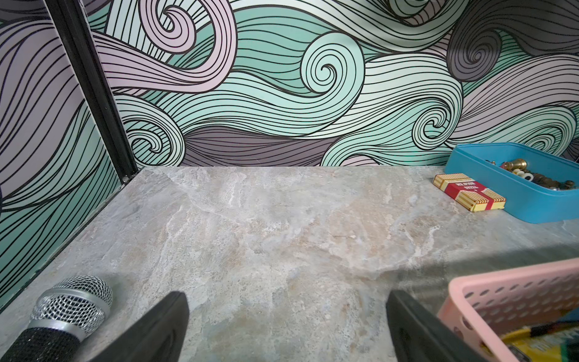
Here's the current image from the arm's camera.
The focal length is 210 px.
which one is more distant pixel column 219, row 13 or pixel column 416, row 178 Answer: Pixel column 416, row 178.
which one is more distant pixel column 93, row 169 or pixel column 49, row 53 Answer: Pixel column 93, row 169.
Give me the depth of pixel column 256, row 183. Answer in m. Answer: 0.414 m.
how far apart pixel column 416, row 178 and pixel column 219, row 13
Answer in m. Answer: 0.496 m.
